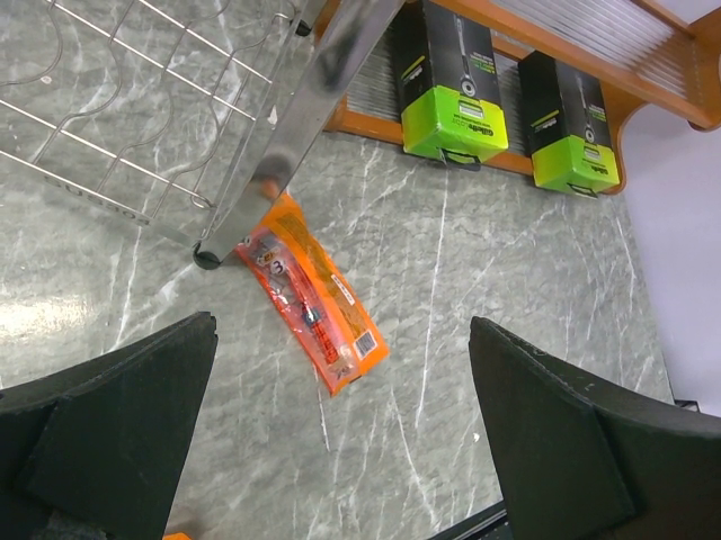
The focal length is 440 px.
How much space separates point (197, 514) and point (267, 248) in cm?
21.0

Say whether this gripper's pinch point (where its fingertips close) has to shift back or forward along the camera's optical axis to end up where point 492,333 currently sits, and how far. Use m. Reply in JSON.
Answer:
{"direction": "back", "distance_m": 0.026}

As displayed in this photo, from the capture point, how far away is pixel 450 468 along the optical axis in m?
0.445

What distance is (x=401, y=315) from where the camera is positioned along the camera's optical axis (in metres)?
0.448

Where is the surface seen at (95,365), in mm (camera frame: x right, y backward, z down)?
(-58, -96, 20)

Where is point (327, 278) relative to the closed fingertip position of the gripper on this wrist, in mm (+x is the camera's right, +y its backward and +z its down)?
(-22, -241, -13)

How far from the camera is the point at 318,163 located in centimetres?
43.0

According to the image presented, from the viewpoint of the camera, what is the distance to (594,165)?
1.776ft

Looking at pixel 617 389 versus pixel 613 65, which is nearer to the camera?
pixel 617 389

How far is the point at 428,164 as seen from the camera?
19.90 inches

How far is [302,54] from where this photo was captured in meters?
0.444

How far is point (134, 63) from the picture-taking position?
35.8 centimetres

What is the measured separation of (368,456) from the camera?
402 mm

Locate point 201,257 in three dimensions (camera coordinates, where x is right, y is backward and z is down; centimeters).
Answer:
(-12.6, -35.1, -1.3)

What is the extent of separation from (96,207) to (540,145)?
1.641ft

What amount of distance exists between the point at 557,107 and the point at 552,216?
0.145 metres

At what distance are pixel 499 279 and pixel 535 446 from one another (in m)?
0.459

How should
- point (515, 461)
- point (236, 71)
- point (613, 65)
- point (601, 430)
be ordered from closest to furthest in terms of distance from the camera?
point (601, 430) < point (515, 461) < point (236, 71) < point (613, 65)

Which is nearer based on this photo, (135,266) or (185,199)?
(135,266)

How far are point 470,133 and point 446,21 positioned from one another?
0.124 meters

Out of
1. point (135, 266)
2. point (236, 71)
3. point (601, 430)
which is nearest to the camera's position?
point (601, 430)

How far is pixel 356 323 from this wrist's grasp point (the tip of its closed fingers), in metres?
0.255

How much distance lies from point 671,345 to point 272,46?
761mm

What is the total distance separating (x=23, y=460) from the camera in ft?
0.214

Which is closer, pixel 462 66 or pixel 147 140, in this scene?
pixel 147 140

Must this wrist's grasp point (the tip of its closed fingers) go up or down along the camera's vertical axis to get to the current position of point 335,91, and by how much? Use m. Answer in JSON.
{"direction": "up", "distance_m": 0.100}

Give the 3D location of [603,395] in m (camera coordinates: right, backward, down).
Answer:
(0.046, -0.081, 0.023)
